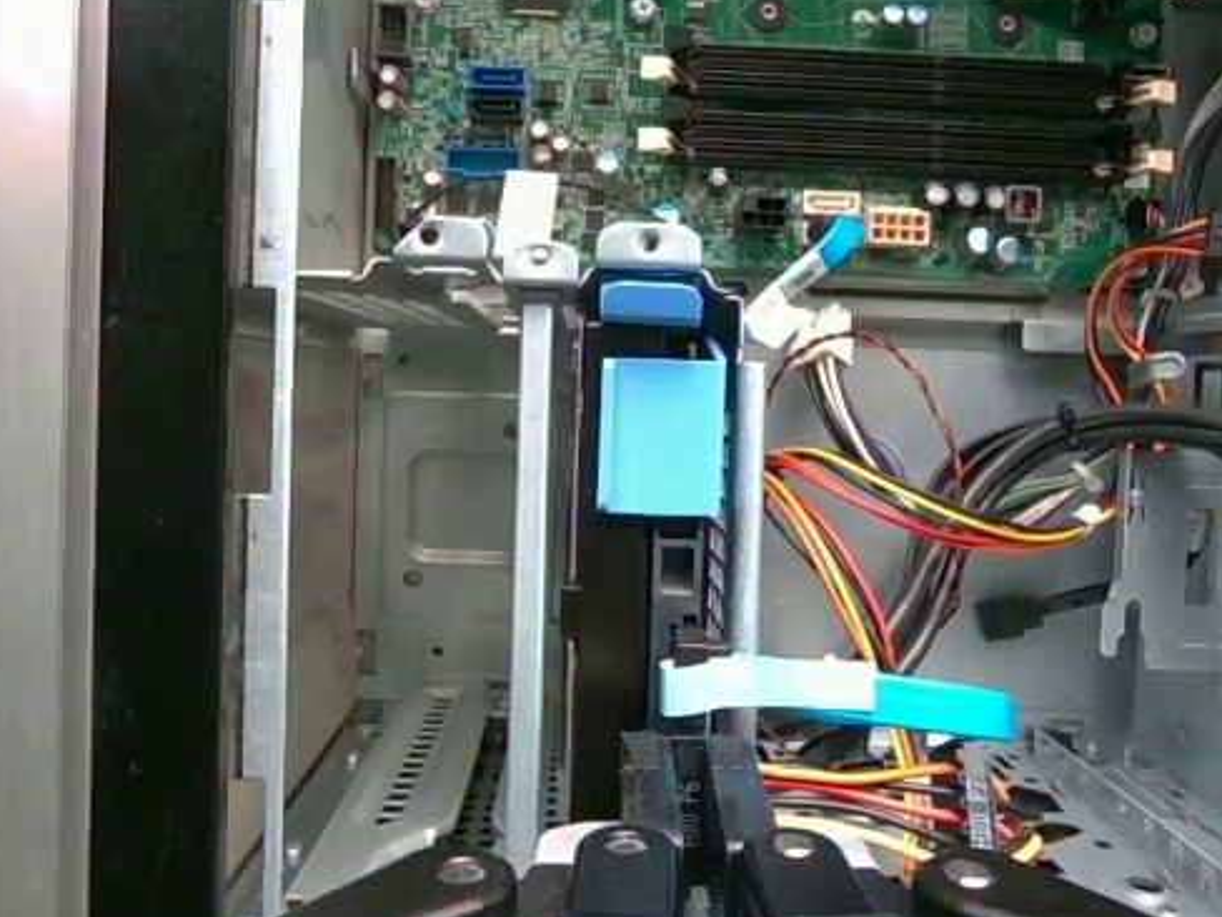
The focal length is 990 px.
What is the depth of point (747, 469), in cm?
17.6
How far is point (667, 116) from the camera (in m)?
0.299
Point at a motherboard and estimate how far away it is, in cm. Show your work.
Location: (699, 1)
Edges: (374, 38), (1160, 38)
Size in the image = 1160 - 374 = 786 px
Actual size ~ 24.5 cm
Distance = focal length * actual size / size in the image = 990 * 24.5 / 786 = 30.9 cm
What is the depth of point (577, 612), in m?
0.170
